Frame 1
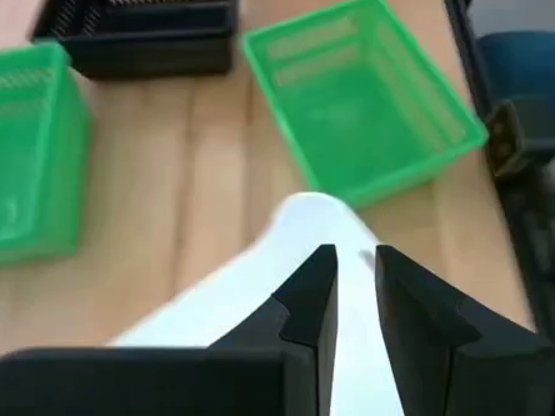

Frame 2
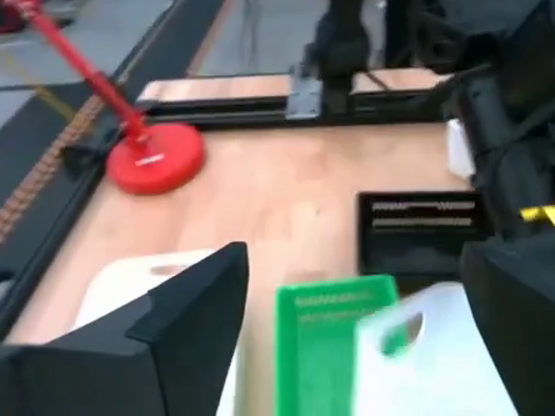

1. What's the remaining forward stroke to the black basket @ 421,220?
0.355 metres
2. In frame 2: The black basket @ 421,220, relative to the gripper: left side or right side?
Right
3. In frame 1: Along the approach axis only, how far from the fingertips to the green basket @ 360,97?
0.253 metres
